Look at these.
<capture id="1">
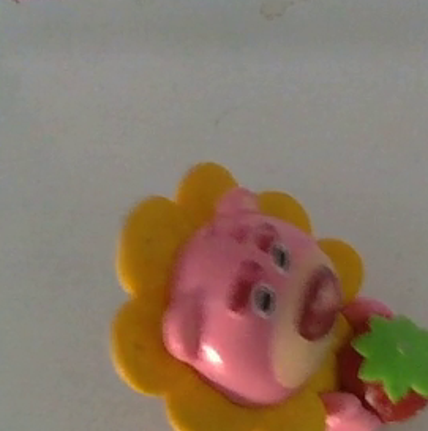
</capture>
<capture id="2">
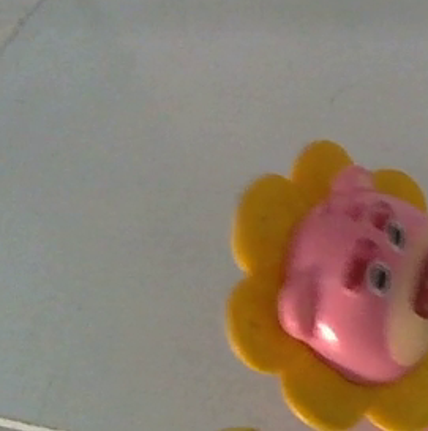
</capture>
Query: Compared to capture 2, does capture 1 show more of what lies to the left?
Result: No
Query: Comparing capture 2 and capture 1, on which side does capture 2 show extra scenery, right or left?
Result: Left
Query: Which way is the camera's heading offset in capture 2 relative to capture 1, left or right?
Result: Left
